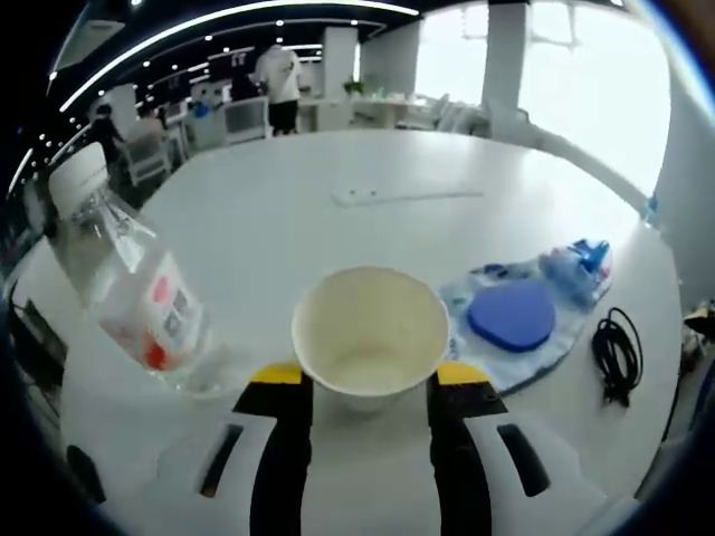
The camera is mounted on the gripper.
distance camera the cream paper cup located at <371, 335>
12.9 centimetres
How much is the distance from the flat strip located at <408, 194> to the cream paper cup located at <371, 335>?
30.0 centimetres
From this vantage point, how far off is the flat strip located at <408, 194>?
37.8 centimetres
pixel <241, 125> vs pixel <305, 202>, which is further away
pixel <241, 125>
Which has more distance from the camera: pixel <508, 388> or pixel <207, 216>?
pixel <207, 216>
